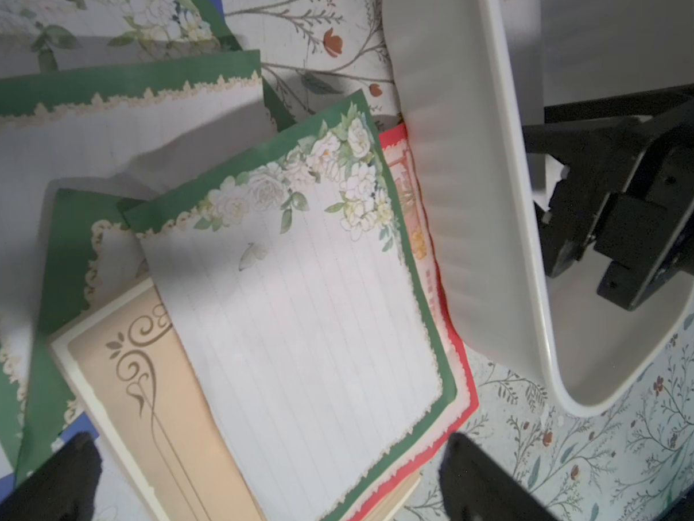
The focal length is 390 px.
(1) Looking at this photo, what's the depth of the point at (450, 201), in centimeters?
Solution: approx. 19.9 centimeters
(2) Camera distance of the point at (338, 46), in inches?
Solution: approx. 7.1 inches
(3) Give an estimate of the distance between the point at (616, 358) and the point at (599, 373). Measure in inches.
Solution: approx. 0.6 inches
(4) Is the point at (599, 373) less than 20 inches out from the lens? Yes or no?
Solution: yes
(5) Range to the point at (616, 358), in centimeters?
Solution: approx. 25.8 centimeters
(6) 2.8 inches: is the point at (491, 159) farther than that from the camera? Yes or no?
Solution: yes
